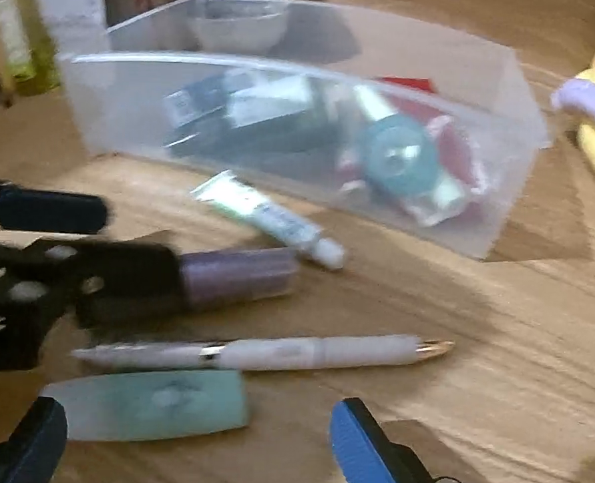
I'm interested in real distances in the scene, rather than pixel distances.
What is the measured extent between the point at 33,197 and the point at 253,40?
0.245m

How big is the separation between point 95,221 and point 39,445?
0.117 m

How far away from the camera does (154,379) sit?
4.95 inches

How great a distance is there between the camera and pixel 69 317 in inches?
6.11

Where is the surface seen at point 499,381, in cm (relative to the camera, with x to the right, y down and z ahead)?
(8.6, 5.2, 14.8)

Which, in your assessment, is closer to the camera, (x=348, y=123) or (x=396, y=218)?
(x=348, y=123)

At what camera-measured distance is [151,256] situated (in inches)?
5.34

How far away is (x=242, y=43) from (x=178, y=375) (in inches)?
11.56

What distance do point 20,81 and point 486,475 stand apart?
1.605 ft

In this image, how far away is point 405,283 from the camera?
0.182 meters

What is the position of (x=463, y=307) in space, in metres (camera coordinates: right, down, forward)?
(0.076, 0.026, 0.175)

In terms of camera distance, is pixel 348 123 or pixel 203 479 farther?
pixel 348 123

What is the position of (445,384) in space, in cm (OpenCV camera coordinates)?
(6.0, 5.2, 14.6)

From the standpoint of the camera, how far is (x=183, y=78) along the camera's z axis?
0.190m

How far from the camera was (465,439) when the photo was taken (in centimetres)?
13.0

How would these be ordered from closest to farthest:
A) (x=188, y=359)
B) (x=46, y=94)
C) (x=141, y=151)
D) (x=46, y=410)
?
1. (x=46, y=410)
2. (x=188, y=359)
3. (x=141, y=151)
4. (x=46, y=94)

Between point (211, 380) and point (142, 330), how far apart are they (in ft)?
0.144

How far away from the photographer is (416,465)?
0.271ft

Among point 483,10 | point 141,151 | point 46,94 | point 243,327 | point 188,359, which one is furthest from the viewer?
point 46,94

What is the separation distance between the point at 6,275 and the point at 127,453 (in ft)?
0.249

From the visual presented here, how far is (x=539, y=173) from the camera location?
268mm

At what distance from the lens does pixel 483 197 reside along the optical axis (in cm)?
17.4

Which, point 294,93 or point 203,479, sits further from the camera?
point 294,93
